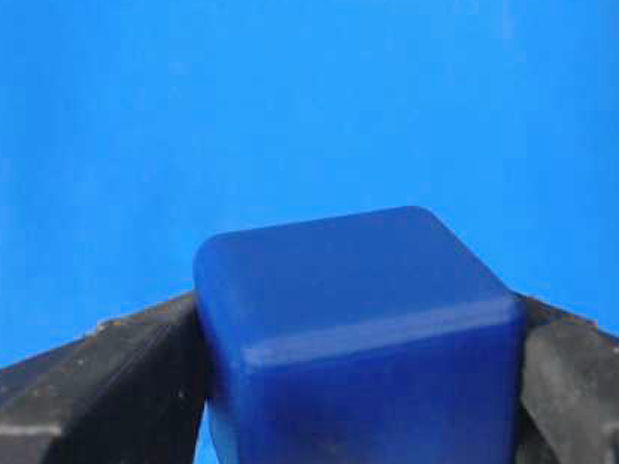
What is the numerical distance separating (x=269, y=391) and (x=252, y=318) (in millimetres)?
10

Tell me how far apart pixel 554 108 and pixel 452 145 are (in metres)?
0.051

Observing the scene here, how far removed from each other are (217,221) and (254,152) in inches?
1.38

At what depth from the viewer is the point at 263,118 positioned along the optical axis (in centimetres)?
42.3

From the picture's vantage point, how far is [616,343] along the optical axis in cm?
11.5

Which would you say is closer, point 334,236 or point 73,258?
point 334,236

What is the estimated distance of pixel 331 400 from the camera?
4.72 inches

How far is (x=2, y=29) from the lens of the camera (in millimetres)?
428

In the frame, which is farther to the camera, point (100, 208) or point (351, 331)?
point (100, 208)

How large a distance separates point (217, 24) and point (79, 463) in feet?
1.192

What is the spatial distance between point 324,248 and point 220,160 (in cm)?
27.8

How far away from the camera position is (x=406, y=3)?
17.60 inches

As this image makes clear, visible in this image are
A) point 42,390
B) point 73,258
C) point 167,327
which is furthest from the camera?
point 73,258

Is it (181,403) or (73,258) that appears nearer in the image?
(181,403)

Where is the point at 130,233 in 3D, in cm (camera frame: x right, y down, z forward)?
(-7.3, 0.1, 40.1)

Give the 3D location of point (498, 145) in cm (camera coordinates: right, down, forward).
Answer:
(8.4, -3.8, 42.7)

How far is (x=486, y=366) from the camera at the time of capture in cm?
12.2

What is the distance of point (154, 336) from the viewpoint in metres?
0.123

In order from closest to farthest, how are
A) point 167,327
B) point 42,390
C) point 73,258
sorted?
point 42,390 < point 167,327 < point 73,258

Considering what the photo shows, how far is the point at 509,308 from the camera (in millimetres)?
123

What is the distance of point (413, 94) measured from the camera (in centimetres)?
43.2

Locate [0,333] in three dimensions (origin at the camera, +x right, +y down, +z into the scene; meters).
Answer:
(-0.120, 0.040, 0.383)
